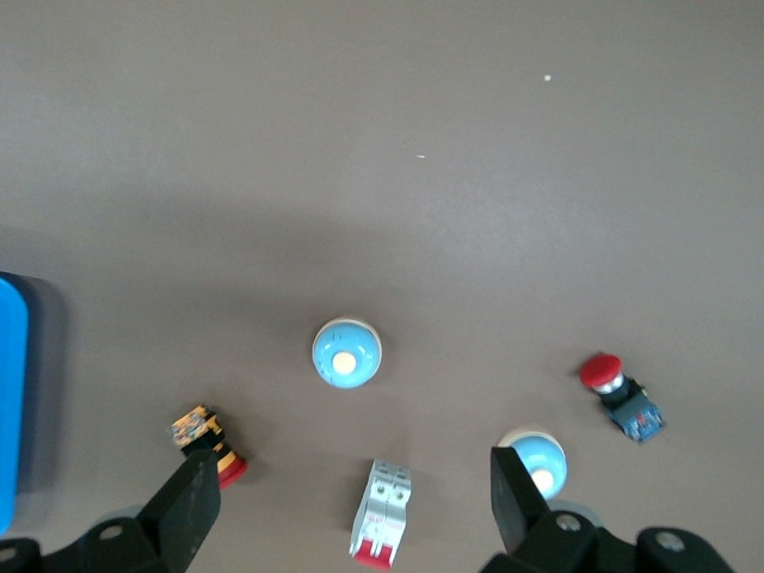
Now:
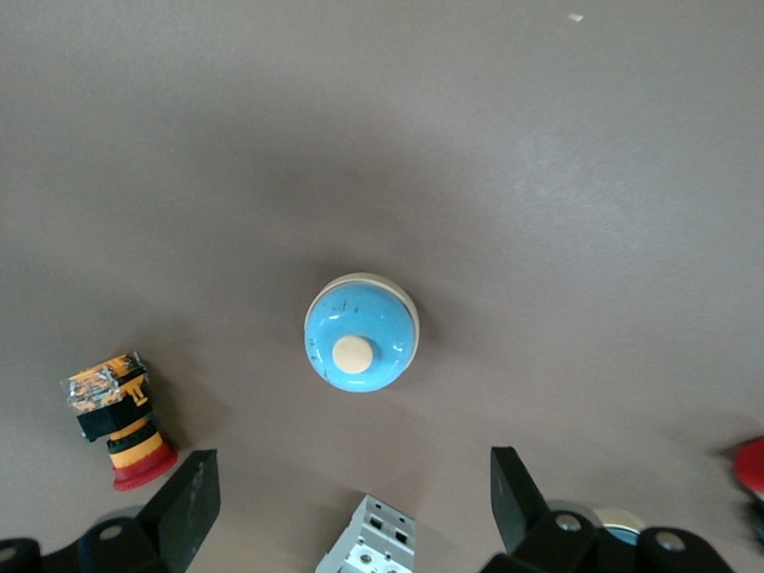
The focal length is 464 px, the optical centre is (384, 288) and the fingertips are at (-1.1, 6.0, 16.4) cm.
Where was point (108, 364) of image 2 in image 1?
[194, 411]
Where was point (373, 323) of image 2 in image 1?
[352, 343]
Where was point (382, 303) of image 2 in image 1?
[355, 331]
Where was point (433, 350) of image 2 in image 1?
[392, 353]
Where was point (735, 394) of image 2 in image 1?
[570, 335]
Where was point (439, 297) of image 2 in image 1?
[389, 320]
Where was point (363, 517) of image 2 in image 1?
[375, 476]
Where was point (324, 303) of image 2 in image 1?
[321, 339]
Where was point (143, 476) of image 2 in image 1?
[224, 482]
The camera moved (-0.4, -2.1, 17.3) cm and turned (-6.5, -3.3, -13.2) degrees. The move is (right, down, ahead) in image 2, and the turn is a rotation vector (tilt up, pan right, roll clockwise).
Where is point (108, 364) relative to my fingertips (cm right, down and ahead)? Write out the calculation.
Same point in image 1: (194, 411)
Lens distortion: small
With the camera's turn undone = (194, 411) rotated by (6.5, 3.3, 13.2) degrees = (211, 313)
Parallax in x = 211 - 108 = 103 px
Pixels from centre = 211 - 384 = -173 px
Depth = (focal length * move right - pixels from centre * move ahead) / parallax = (464 * (-0.4) - (-173) * 17.3) / 103 = (-185.6 - (-2992.9)) / 103 = 2807.3 / 103 = 27.3 cm
Right of the camera: about -16.5 cm
Down from the camera: about 4.5 cm
From the fingertips = (right, down, depth) - fingertips = (-16.5, 4.5, 27.3) - (-1.1, 6.0, 16.4) = (-15.4, -1.5, 10.9) cm
Would closing now pinch that exact spot? no
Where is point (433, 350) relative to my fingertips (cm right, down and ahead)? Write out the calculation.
Same point in image 1: (392, 353)
Lens distortion: small
With the camera's turn undone = (392, 353) rotated by (6.5, 3.3, 13.2) degrees = (409, 304)
Parallax in y = 304 - 350 = -46 px
Pixels from centre = 304 - 288 = 16 px
Depth = (focal length * move down - pixels from centre * move ahead) / parallax = (464 * (-2.1) - 16 * 17.3) / (-46) = (-974.4 - 276.8) / (-46) = -1251.2 / (-46) = 27.2 cm
Right of the camera = (x - centre x) * depth / focal length = (433 - 384) * 27.2 / 464 = 2.9 cm
Down from the camera = (y - centre y) * depth / focal length = (350 - 288) * 27.2 / 464 = 3.6 cm
From the fingertips = (right, down, depth) - fingertips = (2.9, 3.6, 27.2) - (-1.1, 6.0, 16.4) = (4.0, -2.4, 10.8) cm
Would closing now pinch that exact spot? no
